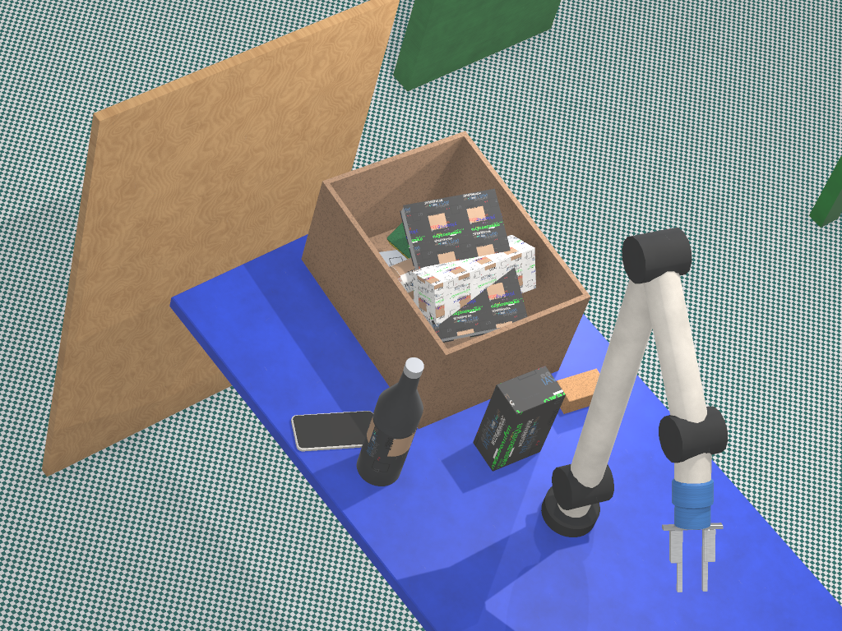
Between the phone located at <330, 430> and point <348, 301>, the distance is 0.25 m.
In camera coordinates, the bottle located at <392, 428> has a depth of 3.78 m.
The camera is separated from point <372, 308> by 4.00 m.
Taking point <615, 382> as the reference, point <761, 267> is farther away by 1.97 m.
